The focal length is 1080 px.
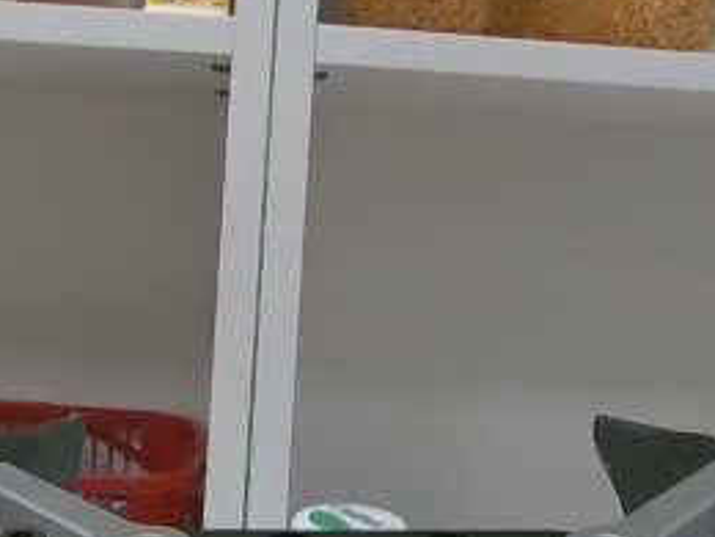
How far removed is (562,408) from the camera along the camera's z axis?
77.3 centimetres

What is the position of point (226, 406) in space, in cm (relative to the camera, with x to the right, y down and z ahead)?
(-6.0, 6.2, 49.9)

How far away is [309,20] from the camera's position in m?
0.490

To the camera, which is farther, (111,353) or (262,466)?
(111,353)

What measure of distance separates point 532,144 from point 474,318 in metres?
0.126

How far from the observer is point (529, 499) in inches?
30.56

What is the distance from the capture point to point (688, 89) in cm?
51.8

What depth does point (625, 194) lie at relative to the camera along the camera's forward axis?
2.502 feet

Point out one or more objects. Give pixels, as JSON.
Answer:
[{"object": "green-lidded can", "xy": [347, 516]}]

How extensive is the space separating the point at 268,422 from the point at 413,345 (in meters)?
0.268

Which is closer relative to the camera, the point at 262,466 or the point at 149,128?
the point at 262,466

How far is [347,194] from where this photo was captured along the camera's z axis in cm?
74.1

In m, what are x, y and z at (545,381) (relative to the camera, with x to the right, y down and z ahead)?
(0.130, 0.077, 0.769)

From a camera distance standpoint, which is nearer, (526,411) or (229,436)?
(229,436)

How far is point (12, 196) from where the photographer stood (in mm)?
709

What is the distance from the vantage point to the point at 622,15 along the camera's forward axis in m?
0.554

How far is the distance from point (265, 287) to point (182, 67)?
0.132m

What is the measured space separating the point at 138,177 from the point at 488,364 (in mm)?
273
